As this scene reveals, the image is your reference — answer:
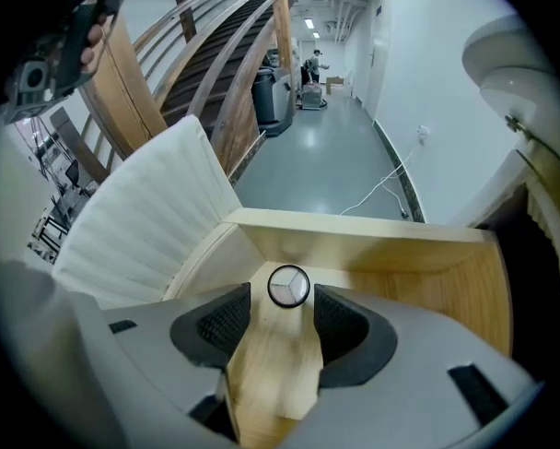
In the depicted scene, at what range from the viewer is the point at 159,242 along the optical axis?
0.230 ft

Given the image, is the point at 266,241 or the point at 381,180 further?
the point at 381,180

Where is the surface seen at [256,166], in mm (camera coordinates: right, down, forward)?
(-209, -509, 1153)

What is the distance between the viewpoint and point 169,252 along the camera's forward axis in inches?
3.08

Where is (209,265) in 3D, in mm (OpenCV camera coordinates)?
(-56, 33, 103)

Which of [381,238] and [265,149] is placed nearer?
[381,238]

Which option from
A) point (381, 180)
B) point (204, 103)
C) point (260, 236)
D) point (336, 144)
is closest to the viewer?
point (260, 236)

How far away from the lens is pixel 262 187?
3.310 feet

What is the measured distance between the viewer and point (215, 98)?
74.2 centimetres

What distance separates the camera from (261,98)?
1.06m

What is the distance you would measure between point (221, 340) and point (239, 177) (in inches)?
45.57

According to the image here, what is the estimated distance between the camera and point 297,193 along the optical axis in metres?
0.94

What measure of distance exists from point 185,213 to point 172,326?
6.4 cm

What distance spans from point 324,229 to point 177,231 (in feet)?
0.32

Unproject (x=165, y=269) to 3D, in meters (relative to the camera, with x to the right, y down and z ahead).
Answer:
(-0.079, 0.032, 0.078)

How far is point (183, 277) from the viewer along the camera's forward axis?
88 mm

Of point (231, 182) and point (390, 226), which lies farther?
point (231, 182)

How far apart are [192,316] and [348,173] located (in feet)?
3.92

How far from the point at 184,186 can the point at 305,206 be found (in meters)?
0.84

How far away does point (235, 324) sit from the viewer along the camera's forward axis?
0.295ft

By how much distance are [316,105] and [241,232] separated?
2671 mm

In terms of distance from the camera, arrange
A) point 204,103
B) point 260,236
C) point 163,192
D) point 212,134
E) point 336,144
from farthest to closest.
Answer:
point 336,144, point 212,134, point 204,103, point 260,236, point 163,192

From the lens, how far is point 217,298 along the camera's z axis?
0.267ft
